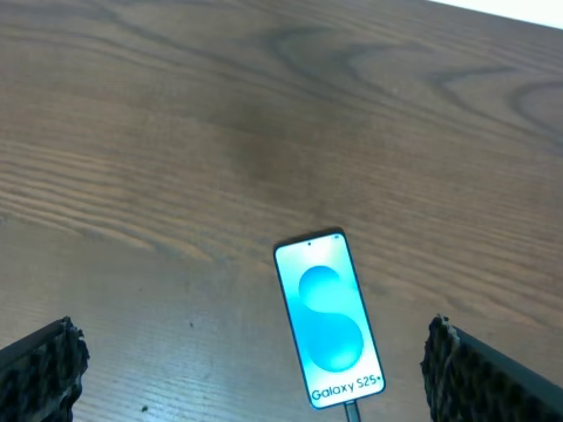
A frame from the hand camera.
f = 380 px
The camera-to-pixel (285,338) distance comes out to 372mm.
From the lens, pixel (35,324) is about 347mm away.
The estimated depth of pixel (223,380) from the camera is 358mm.
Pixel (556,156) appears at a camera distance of 440mm.
